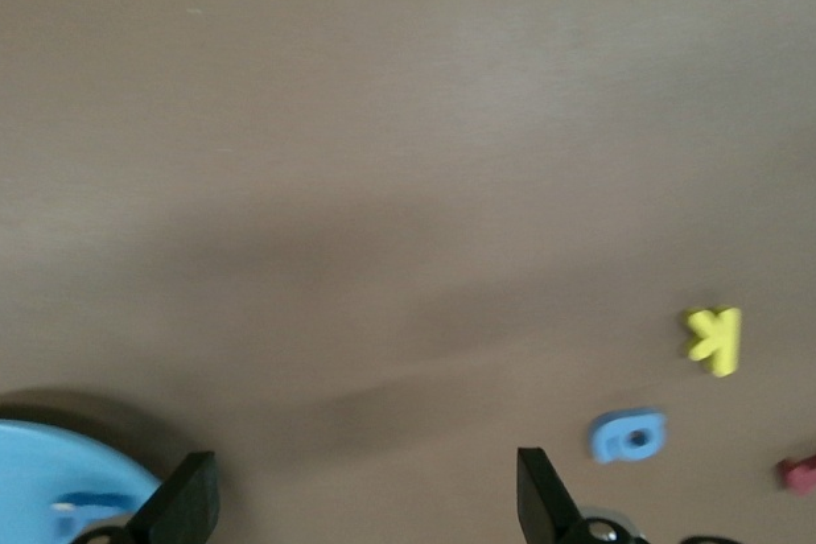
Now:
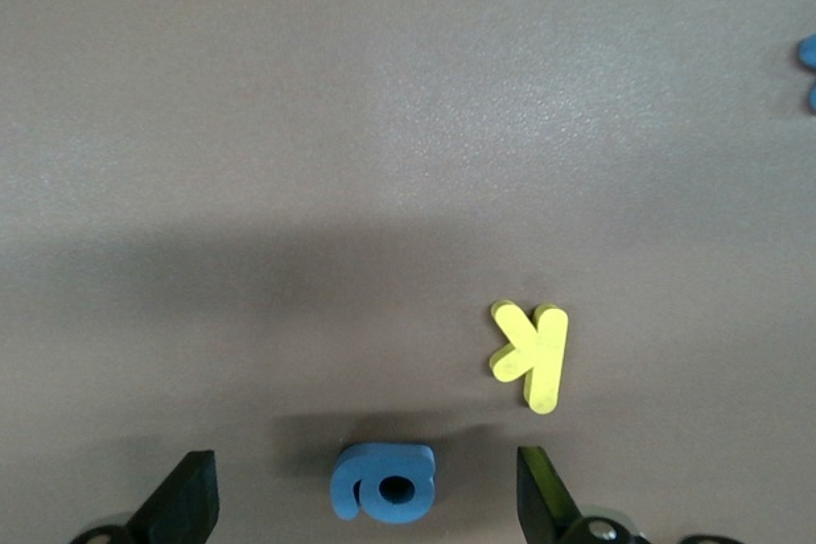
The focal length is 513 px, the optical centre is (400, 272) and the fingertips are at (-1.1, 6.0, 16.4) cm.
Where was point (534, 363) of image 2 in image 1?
[720, 345]
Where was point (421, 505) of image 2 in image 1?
[655, 444]
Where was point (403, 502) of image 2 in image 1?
[643, 445]
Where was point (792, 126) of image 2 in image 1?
out of view
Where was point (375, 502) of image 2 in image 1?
[626, 448]
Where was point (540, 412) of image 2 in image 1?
[723, 374]
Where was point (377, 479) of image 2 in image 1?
[624, 434]
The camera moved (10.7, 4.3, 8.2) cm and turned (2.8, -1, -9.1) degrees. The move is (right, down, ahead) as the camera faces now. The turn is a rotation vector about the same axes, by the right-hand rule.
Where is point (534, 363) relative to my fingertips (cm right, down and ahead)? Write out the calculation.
Match in image 1: (720, 345)
Lens distortion: small
Corrected for the turn = (720, 345) rotated by (-2.8, 1, 9.1) degrees = (718, 423)
Disparity in x = 718 - 534 = 184 px
Pixels from centre = 718 - 400 = 318 px
Depth = (focal length × move right - pixels from centre × move ahead) / disparity = (513 × 10.7 - 318 × 8.2) / 184 = (5489.1 - 2607.6) / 184 = 2881.5 / 184 = 15.7 cm
Right of the camera = (x - centre x) × depth / focal length = (534 - 400) × 15.7 / 513 = 4.1 cm
Down from the camera = (y - centre y) × depth / focal length = (363 - 272) × 15.7 / 513 = 2.8 cm
From the fingertips = (right, down, depth) - fingertips = (4.1, 2.8, 15.7) - (-1.1, 6.0, 16.4) = (5.2, -3.2, -0.7) cm
Between the fingers? no
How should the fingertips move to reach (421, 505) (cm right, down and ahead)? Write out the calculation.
Match in image 1: (655, 444)
Lens distortion: small
Corrected for the turn = (655, 444) rotated by (-2.8, 1, 9.1) degrees = (638, 514)
Disparity in x = 638 - 421 = 217 px
Pixels from centre = 638 - 400 = 238 px
Depth = (focal length × move right - pixels from centre × move ahead) / disparity = (513 × 10.7 - 238 × 8.2) / 217 = (5489.1 - 1951.6) / 217 = 3537.5 / 217 = 16.3 cm
Right of the camera = (x - centre x) × depth / focal length = (421 - 400) × 16.3 / 513 = 0.7 cm
Down from the camera = (y - centre y) × depth / focal length = (505 - 272) × 16.3 / 513 = 7.4 cm
From the fingertips = (right, down, depth) - fingertips = (0.7, 7.4, 16.3) - (-1.1, 6.0, 16.4) = (1.8, 1.4, -0.1) cm
Between the fingers? maybe
